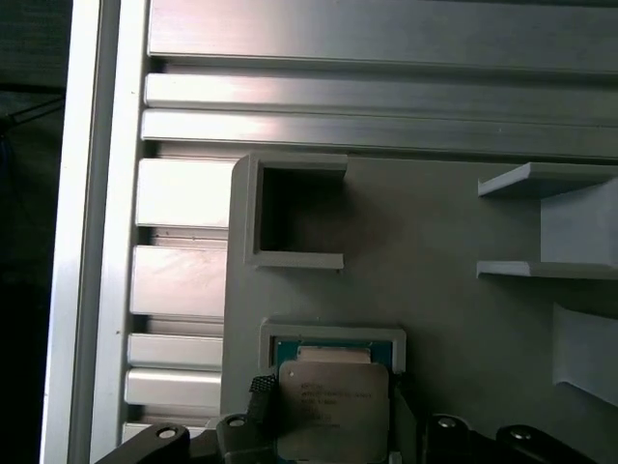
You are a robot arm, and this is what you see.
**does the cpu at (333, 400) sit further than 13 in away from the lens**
No.

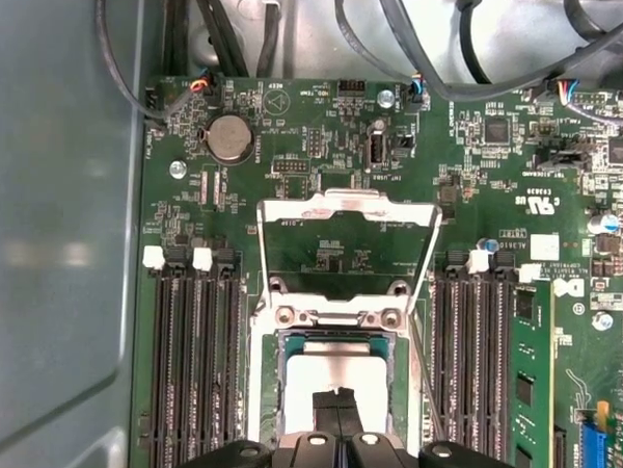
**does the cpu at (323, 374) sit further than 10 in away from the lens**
No.

